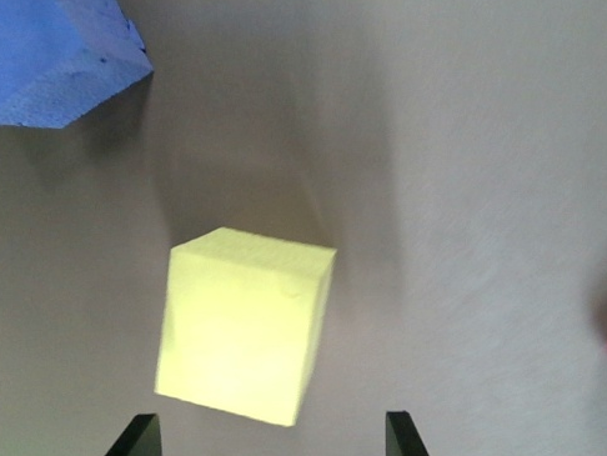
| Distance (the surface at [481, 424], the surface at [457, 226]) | 0.10 m. |
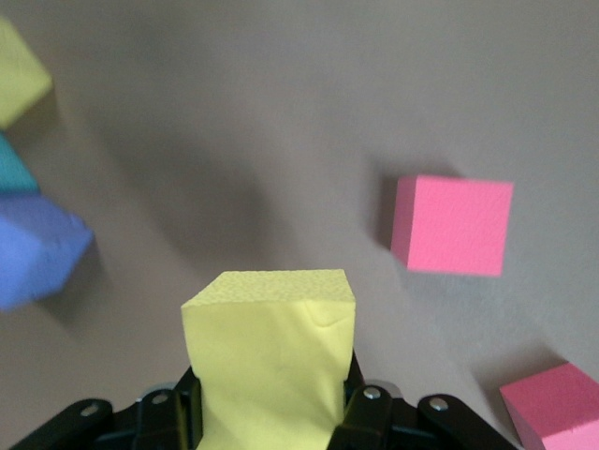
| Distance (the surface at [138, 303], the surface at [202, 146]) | 0.14 m. |
